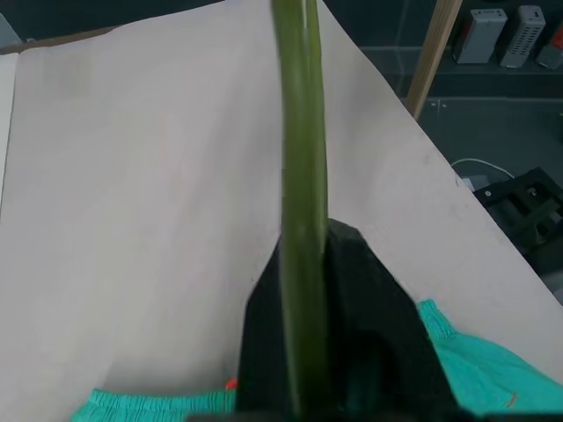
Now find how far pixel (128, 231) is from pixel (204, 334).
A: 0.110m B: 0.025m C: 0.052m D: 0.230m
A
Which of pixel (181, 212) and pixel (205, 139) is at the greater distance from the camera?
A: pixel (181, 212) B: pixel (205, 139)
B
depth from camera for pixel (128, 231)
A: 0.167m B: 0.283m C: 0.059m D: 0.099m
B
